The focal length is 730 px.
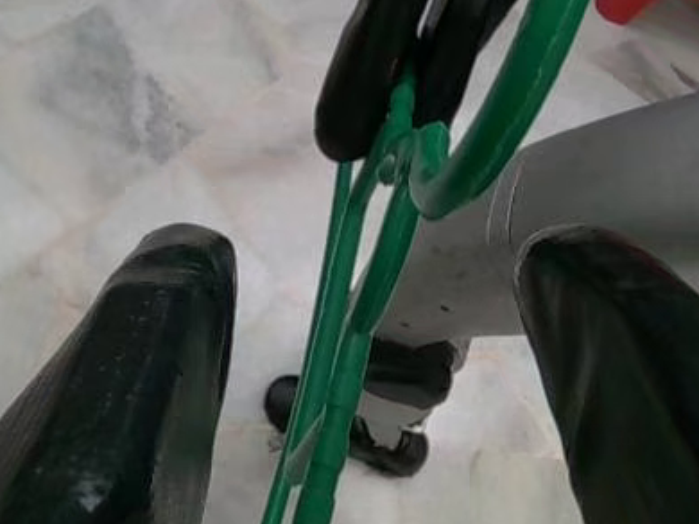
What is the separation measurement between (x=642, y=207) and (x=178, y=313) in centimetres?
24.9

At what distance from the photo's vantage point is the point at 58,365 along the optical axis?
0.217 ft

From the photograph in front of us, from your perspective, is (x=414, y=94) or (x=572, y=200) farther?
(x=572, y=200)

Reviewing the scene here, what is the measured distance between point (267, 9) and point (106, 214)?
15.50 inches

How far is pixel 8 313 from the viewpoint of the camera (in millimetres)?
794

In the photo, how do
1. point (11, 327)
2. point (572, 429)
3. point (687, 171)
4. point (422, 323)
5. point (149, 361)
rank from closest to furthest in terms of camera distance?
point (149, 361), point (572, 429), point (687, 171), point (422, 323), point (11, 327)

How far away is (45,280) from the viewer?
816 millimetres

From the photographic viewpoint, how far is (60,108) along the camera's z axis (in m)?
0.897

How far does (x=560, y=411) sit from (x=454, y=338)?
35.0 cm

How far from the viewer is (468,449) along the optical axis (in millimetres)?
880

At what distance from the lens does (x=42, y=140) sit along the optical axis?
0.876m

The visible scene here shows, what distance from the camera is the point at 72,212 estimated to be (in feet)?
2.799

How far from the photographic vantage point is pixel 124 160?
2.929ft

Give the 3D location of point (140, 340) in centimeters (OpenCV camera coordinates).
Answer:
(-1.9, 0.7, 6.7)

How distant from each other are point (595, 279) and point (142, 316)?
50 mm

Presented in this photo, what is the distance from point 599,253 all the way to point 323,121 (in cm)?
9.0

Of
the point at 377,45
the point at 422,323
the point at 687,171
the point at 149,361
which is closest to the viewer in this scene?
the point at 149,361

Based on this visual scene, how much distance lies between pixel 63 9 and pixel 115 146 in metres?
0.220

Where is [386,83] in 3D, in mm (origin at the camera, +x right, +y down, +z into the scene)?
(8, -39, 158)

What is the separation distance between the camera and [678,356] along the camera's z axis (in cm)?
7.1

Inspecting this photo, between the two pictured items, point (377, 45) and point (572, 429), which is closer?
point (572, 429)

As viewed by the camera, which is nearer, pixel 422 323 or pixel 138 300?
pixel 138 300

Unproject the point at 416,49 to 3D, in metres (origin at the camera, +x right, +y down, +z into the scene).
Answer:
(0.015, -0.047, 0.159)
